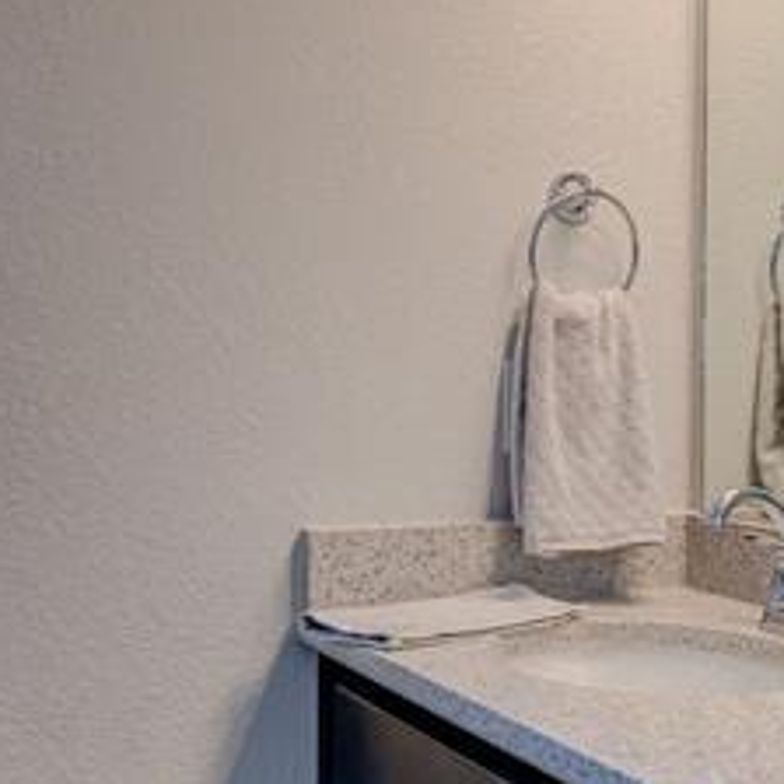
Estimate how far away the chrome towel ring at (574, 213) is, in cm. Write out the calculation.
Edges: (558, 174), (628, 288)
Actual size ≈ 17.6 cm
Apparent size = √((628 - 558)² + (288 - 174)²) = 134 px
Focal length ≈ 1390 px
Distance = focal length × actual size / apparent size = 1390 × 17.6 / 134 = 182.6 cm
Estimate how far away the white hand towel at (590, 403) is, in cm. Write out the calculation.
Edges: (590, 289), (590, 554)
Actual size ≈ 33.5 cm
Apparent size = 554 - 289 = 265 px
Distance = focal length × actual size / apparent size = 1390 × 33.5 / 265 = 175.7 cm
